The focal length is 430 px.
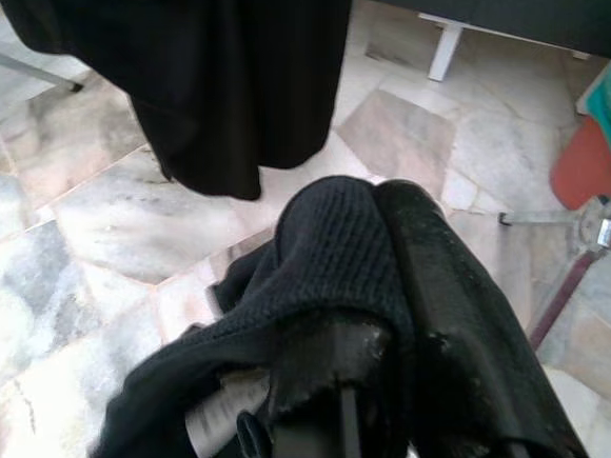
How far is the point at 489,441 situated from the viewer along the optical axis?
7.8 cm

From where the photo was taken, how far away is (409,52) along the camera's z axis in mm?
1159

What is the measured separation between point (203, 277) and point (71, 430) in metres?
0.321

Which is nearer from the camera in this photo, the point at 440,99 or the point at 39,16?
the point at 39,16

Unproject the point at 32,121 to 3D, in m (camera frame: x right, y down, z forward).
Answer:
(-0.641, -0.252, 0.998)

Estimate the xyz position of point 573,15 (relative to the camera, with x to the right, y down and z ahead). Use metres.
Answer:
(0.532, -0.424, 0.826)

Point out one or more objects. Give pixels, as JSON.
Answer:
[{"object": "cloth", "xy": [321, 257]}]

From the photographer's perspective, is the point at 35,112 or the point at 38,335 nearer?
the point at 38,335

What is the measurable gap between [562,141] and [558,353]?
528 mm

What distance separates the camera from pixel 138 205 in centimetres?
89.8

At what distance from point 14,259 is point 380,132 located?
82.2cm

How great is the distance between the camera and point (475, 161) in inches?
38.53

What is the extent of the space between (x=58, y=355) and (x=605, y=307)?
101.7 cm

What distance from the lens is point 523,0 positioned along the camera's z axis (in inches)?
32.65

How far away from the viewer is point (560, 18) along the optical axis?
0.835 metres

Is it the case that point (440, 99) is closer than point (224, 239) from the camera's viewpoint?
No

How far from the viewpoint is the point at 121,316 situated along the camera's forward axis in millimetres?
783

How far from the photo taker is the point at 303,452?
0.246 ft
